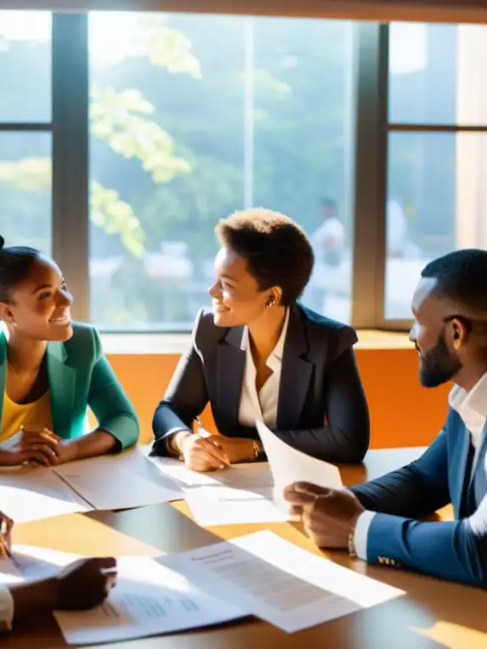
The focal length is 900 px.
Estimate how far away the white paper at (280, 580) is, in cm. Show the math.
Opposite edges: (159, 559), (403, 594)
Actual span ≈ 39.6 cm
Span in the image = √((403 − 159)² + (594 − 559)²) = 246 px
Distance = focal length × actual span ÷ span in the image = 900 × 39.6 ÷ 246 = 144.9 cm
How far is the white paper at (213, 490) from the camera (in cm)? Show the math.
Opposite edges: (150, 457), (292, 519)
Actual span ≈ 33.5 cm
Span in the image = √((292 − 150)² + (519 − 457)²) = 155 px
Distance = focal length × actual span ÷ span in the image = 900 × 33.5 ÷ 155 = 194.5 cm
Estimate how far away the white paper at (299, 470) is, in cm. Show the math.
Opposite edges: (263, 422), (285, 511)
Actual span ≈ 19.0 cm
Span in the image = √((285 − 263)² + (511 − 422)²) = 92 px
Distance = focal length × actual span ÷ span in the image = 900 × 19.0 ÷ 92 = 185.9 cm
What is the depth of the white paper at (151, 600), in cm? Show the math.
Opposite edges: (65, 641), (248, 611)
Actual span ≈ 27.1 cm
Span in the image = √((248 − 65)² + (641 − 611)²) = 185 px
Distance = focal length × actual span ÷ span in the image = 900 × 27.1 ÷ 185 = 131.8 cm
